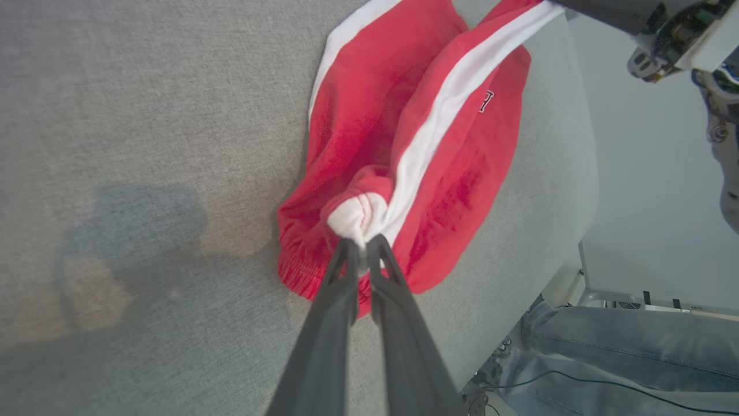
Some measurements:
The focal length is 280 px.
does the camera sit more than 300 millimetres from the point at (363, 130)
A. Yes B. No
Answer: B
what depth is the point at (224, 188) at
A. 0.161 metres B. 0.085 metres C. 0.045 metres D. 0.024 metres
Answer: A
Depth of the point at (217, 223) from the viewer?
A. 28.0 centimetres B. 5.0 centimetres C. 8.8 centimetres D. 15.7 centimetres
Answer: D
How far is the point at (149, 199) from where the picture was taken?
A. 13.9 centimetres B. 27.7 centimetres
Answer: A
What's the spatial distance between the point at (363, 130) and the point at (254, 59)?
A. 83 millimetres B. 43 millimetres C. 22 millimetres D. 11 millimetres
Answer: A
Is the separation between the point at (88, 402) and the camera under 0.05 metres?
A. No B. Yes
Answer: A
